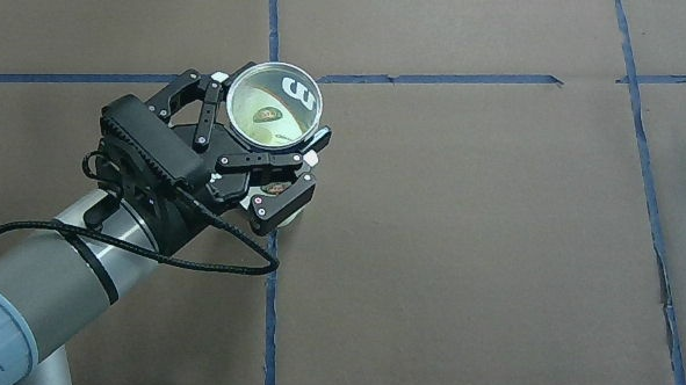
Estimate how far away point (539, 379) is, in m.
0.787
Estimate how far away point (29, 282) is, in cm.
53.9
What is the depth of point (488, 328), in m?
0.800
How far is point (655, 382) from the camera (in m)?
0.787
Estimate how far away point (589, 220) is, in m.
0.845
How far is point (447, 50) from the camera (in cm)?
91.4
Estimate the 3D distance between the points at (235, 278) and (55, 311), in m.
0.294
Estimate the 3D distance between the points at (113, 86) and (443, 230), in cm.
39.0
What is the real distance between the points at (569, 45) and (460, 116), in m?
0.155
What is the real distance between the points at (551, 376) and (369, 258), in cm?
20.9
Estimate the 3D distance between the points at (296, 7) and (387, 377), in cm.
42.5
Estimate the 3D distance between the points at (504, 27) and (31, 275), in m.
0.609
